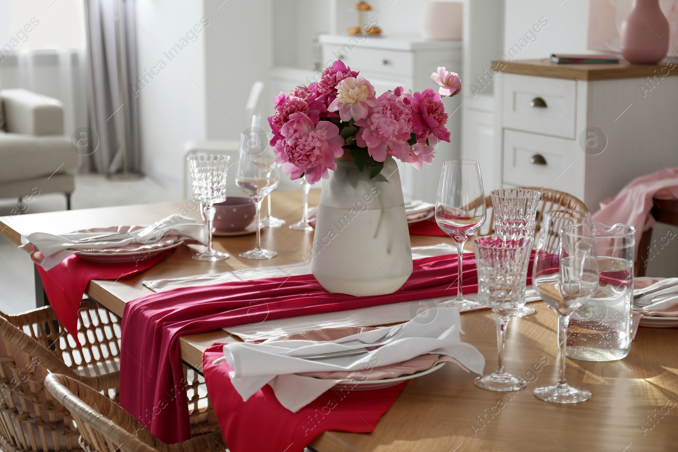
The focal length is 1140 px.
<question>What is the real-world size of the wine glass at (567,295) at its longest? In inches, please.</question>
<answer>9.1 inches.</answer>
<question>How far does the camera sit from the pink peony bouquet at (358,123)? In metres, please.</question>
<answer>1.755 metres.</answer>
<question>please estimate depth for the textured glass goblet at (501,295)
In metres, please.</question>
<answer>1.458 metres.</answer>
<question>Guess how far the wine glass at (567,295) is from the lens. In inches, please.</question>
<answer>57.2 inches.</answer>
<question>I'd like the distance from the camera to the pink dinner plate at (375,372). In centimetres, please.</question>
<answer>148.4 centimetres.</answer>
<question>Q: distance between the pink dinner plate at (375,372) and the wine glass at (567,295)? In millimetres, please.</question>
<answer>267 millimetres.</answer>
